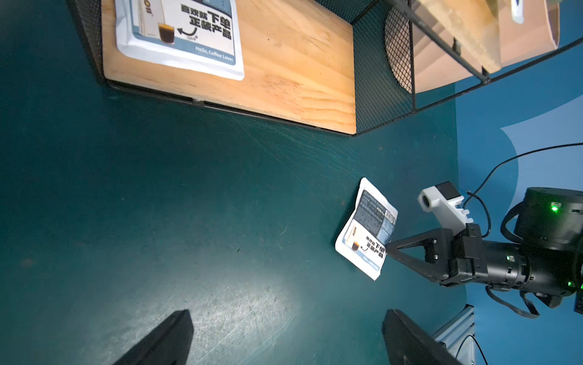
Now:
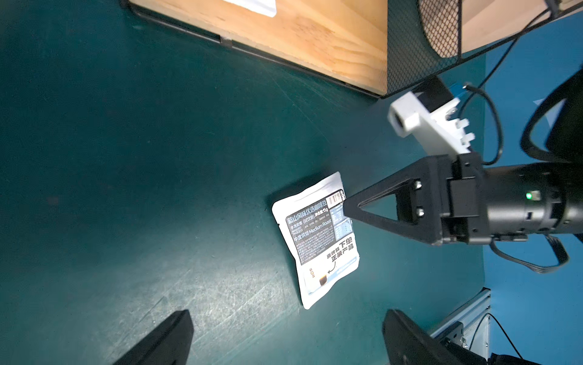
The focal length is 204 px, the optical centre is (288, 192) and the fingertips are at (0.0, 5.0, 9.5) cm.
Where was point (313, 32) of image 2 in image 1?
[281, 86]
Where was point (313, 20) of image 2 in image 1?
[282, 76]
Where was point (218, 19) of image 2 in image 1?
[189, 86]
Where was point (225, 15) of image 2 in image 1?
[196, 81]
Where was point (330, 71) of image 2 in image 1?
[299, 119]
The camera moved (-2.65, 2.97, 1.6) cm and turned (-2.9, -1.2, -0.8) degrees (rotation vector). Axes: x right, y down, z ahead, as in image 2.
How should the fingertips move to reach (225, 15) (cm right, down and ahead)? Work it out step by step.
In image 1: (196, 81)
Lens distortion: small
Corrected for the turn = (196, 81) rotated by (2.9, 1.2, 0.8) degrees = (200, 67)
Parallax in y = 67 - 15 = 52 px
Pixels from centre = 67 - 192 = -125 px
Depth = (focal length · move down - pixels from centre · move ahead) / parallax = (204 · 2.97 - (-125) · 1.6) / 52 = (605.88 - (-200)) / 52 = 805.88 / 52 = 15.5 cm
Right of the camera ≈ -4.8 cm
Down from the camera ≈ -12.7 cm
From the fingertips = (right, down, depth) - fingertips = (-4.8, -12.7, 15.5) - (0.0, 5.0, 9.5) = (-4.8, -17.7, 6.0) cm
Is that point where the fingertips would close? no
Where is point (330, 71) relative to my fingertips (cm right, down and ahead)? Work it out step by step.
In image 1: (299, 119)
Lens distortion: small, but non-square pixels can throw off triangulation
Depth by eye ≈ 22.5 cm
Right of the camera ≈ 4.7 cm
Down from the camera ≈ -12.5 cm
From the fingertips = (right, down, depth) - fingertips = (4.7, -12.5, 22.5) - (0.0, 5.0, 9.5) = (4.7, -17.5, 13.0) cm
Is that point where the fingertips would close? no
